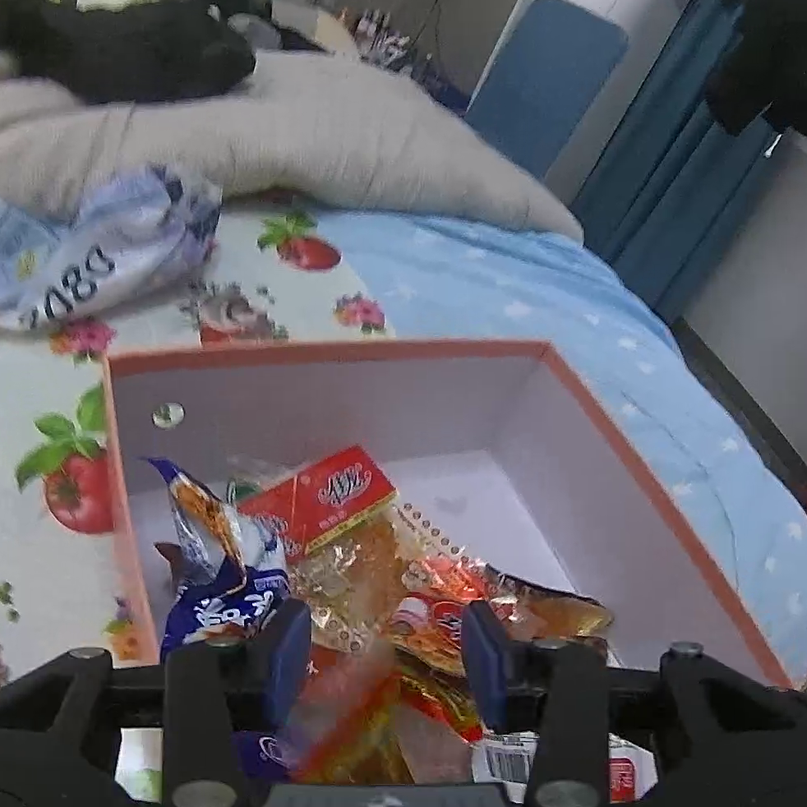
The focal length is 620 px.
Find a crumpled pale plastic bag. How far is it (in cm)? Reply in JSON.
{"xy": [77, 260], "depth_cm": 41.4}
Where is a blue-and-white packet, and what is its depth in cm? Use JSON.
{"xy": [217, 606], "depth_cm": 24.1}
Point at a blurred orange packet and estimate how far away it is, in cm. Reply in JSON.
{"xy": [357, 721], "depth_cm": 28.9}
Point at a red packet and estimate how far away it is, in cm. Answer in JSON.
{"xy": [328, 495], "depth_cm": 39.2}
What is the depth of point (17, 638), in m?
0.290
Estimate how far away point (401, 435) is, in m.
0.445
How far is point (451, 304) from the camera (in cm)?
64.1
